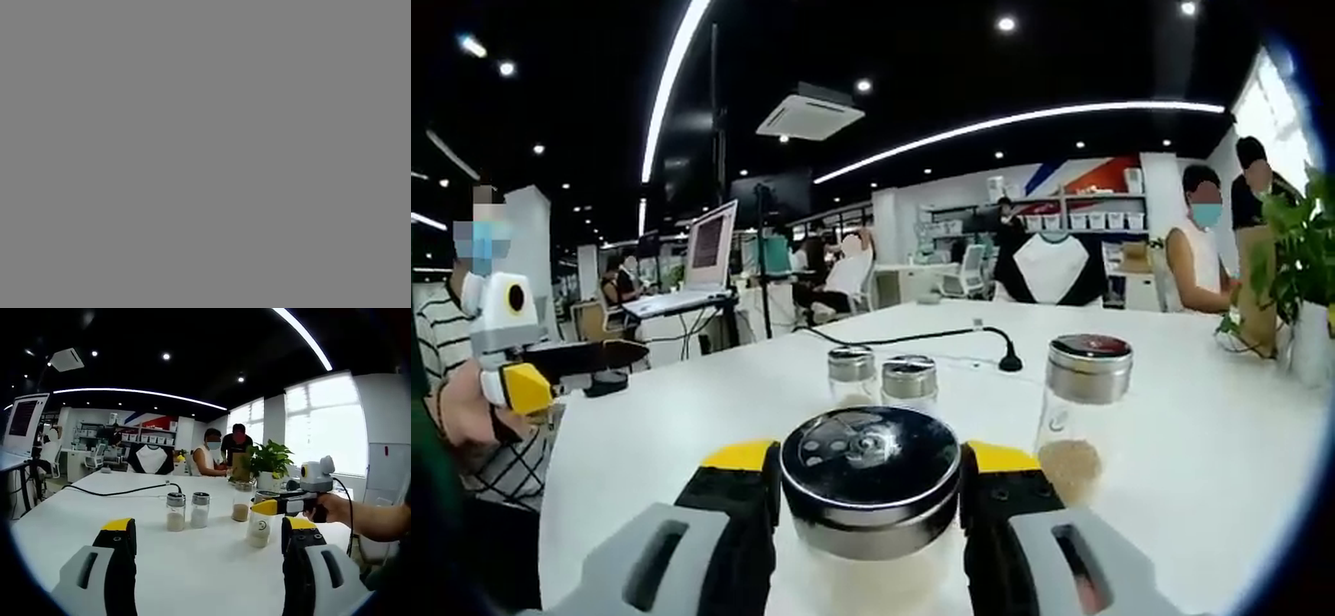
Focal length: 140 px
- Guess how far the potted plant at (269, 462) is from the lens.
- Looks like 33.5 inches.
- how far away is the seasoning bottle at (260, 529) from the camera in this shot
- Roughly 8.9 inches.
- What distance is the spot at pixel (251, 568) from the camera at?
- Somewhere near 6.6 inches.
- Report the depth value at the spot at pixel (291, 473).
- It's 46.7 inches away.
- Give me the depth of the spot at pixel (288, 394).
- The depth is 90.6 inches.
